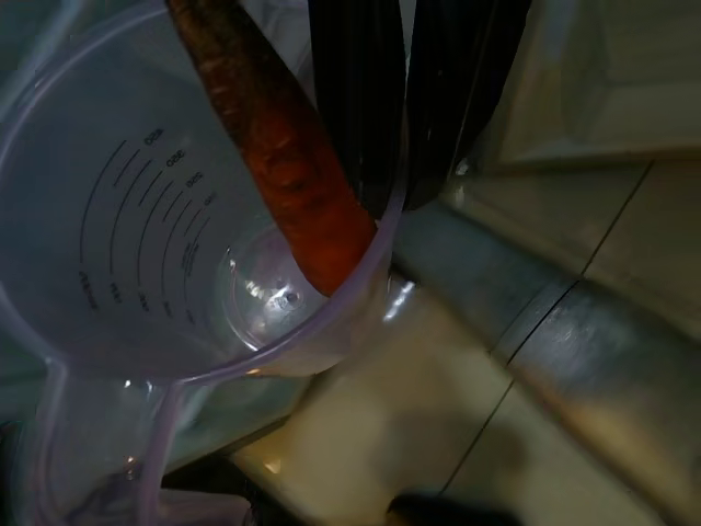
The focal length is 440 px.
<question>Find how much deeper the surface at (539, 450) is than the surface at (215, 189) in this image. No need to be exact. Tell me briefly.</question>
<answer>The difference in camera distance, the surface at (539, 450) minus the surface at (215, 189), is 0.45m.</answer>
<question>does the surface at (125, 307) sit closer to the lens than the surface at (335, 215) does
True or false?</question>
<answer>false</answer>
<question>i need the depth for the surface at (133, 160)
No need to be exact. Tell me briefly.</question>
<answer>The distance between the lens and the surface at (133, 160) is 0.15m.</answer>
